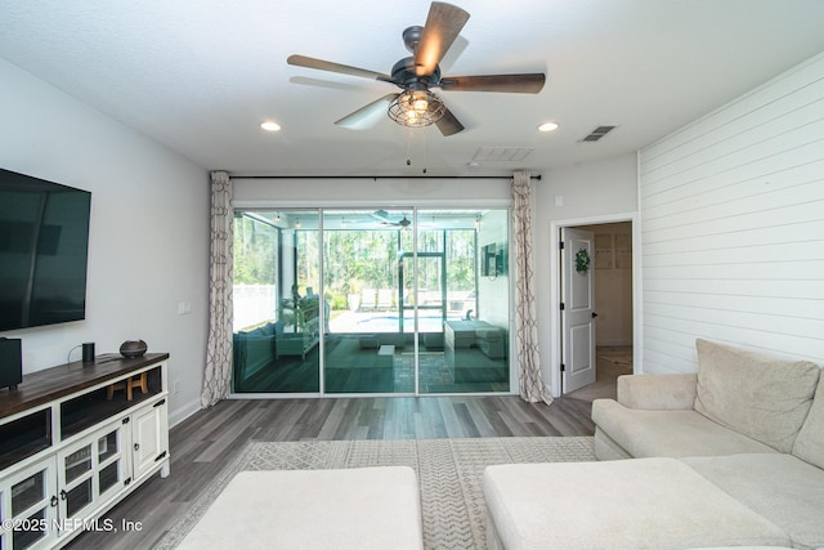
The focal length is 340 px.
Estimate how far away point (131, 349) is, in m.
2.512
